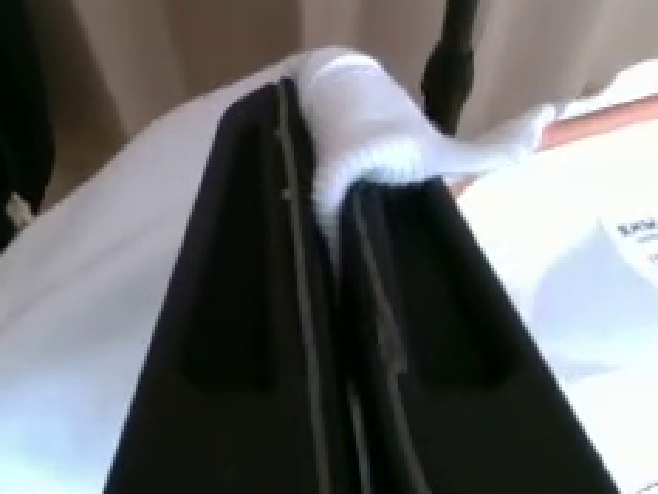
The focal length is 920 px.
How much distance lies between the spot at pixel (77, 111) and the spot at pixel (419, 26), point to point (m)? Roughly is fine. 0.35 m.
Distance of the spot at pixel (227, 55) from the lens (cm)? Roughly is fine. 82 cm.
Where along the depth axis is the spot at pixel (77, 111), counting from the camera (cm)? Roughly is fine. 74 cm.
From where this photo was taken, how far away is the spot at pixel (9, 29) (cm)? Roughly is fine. 53 cm.
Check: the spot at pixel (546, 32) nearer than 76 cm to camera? No.
